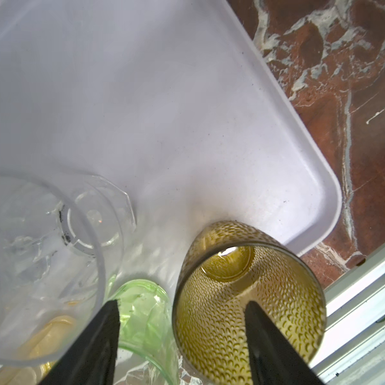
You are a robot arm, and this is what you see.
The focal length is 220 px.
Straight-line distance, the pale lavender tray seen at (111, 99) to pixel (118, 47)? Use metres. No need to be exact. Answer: ~0.04 metres
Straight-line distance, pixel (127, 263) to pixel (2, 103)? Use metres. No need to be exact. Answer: ~0.16 metres
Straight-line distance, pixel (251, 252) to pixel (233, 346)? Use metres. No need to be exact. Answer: ~0.07 metres
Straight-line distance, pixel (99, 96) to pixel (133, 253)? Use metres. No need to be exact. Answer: ~0.12 metres
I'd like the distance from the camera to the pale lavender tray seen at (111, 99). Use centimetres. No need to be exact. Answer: ~17 centimetres
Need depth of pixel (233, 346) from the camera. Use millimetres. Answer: ~128 millimetres
